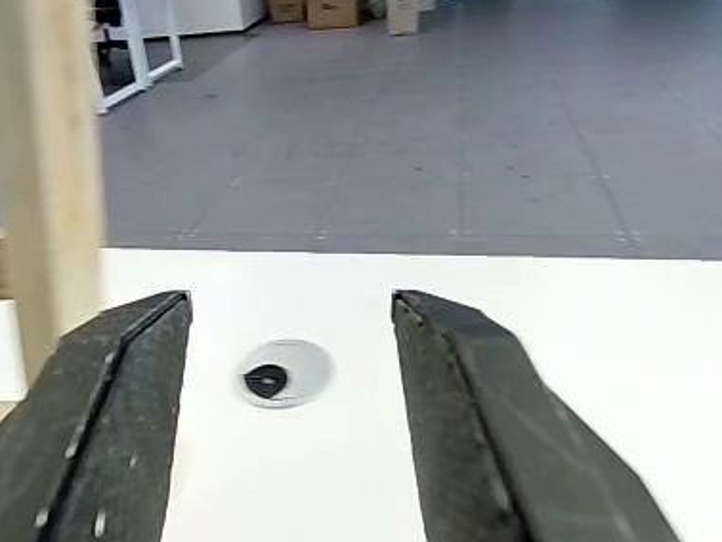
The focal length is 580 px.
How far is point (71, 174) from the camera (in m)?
0.19
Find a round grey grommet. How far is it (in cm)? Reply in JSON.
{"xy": [279, 375], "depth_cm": 30.2}
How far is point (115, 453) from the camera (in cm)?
6.4
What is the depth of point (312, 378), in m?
0.30
